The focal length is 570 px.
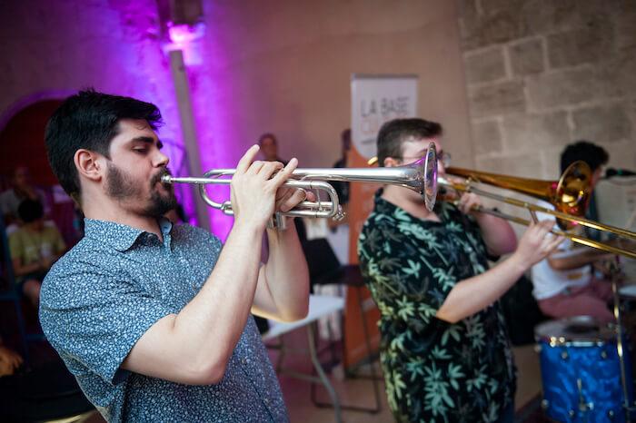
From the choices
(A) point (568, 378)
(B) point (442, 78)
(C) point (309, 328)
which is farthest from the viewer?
(B) point (442, 78)

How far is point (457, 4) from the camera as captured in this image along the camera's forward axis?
520 centimetres

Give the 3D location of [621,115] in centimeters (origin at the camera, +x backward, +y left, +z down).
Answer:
(-445, -239, -75)

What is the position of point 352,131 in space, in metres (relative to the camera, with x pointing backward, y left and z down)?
(-4.17, -0.26, -0.59)

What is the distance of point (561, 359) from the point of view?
2.97 meters

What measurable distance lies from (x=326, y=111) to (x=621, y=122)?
107 inches

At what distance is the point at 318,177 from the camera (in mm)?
1538

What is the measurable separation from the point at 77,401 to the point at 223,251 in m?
1.10

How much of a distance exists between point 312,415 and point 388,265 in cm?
216

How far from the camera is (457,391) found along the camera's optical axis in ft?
6.69

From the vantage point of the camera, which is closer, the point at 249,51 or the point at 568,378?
the point at 568,378

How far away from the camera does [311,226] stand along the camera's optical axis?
17.5ft

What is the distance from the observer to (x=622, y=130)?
14.6 feet

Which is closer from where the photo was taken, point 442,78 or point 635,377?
point 635,377

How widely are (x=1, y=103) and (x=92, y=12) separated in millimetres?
1225

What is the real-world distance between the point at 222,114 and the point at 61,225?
223cm

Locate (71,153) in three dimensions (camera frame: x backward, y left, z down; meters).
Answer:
(-1.46, 0.64, -0.15)

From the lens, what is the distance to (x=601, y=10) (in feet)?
14.4

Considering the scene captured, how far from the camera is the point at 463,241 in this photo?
7.29ft

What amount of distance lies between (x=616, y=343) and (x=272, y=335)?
1827 millimetres

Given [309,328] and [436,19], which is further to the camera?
[436,19]

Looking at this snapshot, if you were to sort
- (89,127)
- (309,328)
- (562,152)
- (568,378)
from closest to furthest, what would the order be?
(89,127)
(568,378)
(309,328)
(562,152)

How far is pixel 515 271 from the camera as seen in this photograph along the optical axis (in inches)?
77.5
